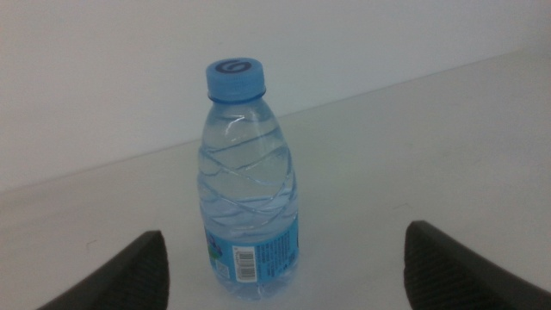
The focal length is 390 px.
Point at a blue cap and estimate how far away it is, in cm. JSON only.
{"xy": [234, 73], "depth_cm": 22.0}
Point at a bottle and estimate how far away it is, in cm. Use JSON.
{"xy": [245, 177], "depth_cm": 22.7}
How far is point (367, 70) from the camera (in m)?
0.551
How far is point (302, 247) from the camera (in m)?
0.337
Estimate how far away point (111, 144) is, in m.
0.443
